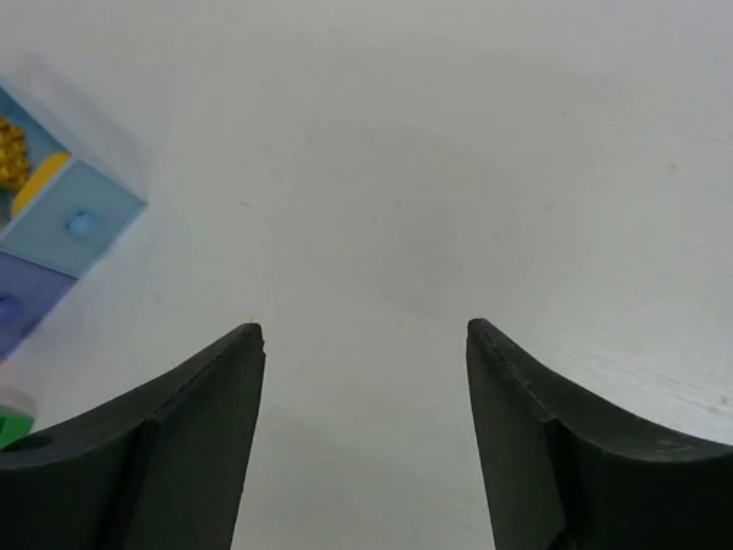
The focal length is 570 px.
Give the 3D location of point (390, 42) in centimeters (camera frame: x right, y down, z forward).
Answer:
(1.8, -16.9, 40.6)

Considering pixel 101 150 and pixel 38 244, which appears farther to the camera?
pixel 101 150

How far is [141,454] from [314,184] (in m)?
0.321

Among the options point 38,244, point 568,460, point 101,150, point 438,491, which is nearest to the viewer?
point 568,460

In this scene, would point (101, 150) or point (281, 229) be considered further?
point (101, 150)

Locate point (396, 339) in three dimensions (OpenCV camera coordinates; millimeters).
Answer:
(18, 39, 346)

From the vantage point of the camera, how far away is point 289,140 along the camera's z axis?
40.2cm

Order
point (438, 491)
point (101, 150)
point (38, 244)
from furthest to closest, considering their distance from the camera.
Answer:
point (101, 150) > point (38, 244) > point (438, 491)

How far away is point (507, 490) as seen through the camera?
4.05 inches

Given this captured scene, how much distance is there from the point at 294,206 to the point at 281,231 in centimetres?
2.0

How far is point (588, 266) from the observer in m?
0.331

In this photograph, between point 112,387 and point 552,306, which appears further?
point 112,387

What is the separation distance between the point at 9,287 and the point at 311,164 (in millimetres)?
212

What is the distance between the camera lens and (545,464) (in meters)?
0.076

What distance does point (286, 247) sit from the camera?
1.246 ft

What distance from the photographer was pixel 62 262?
1.278ft

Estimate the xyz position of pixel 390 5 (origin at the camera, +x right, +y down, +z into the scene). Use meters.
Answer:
(0.018, -0.201, 0.415)

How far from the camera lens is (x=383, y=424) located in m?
0.334

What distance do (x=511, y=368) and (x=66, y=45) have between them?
0.515 meters

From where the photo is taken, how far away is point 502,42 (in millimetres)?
384

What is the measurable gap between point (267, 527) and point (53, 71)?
0.404 metres

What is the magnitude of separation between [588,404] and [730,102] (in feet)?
1.108

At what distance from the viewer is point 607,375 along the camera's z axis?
313 mm
